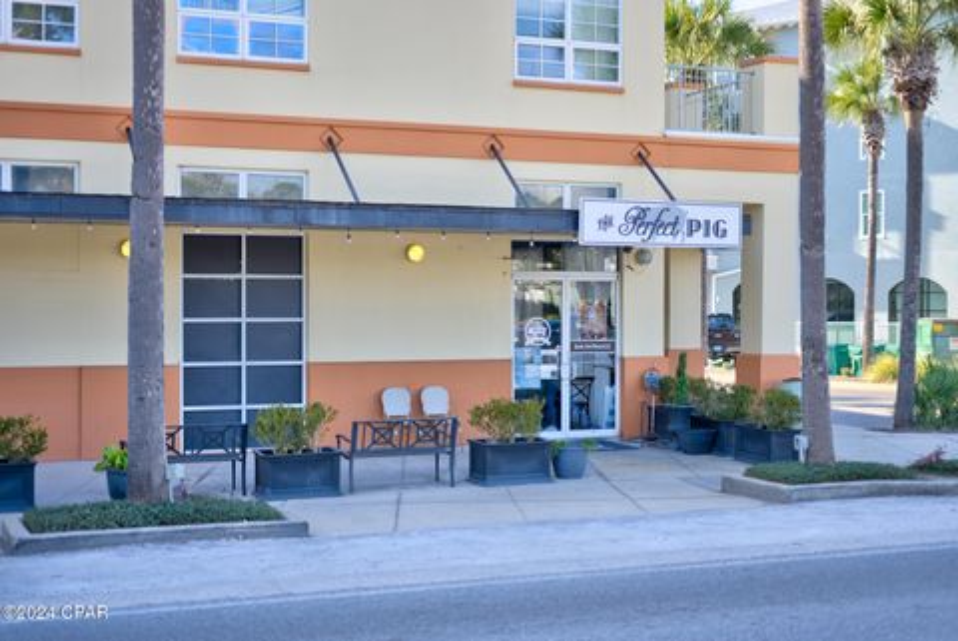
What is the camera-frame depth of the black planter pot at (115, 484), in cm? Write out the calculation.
Opposite edges: (116, 469), (116, 500)
True size parallel to the image plane: about 31.1 cm
Size in the image = 500 - 469 = 31 px
Focal length: about 1200 px
Distance from the camera = focal length * true size / size in the image = 1200 * 31.1 / 31 = 1203.9 cm
